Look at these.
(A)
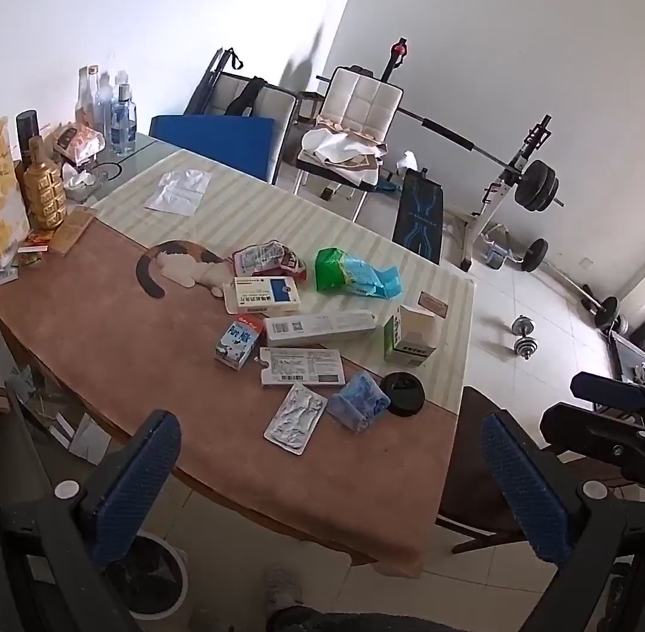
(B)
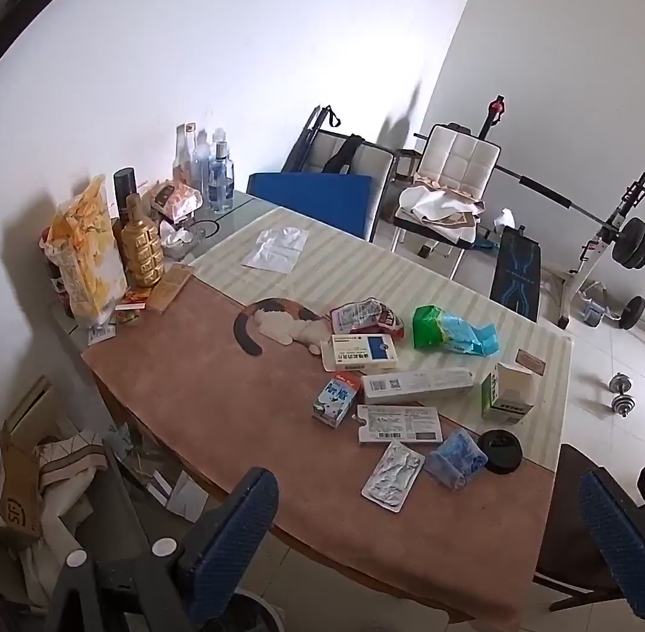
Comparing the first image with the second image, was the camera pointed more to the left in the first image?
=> no
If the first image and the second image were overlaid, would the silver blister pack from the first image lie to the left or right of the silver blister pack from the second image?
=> left
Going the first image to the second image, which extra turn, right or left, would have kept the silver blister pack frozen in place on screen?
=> right
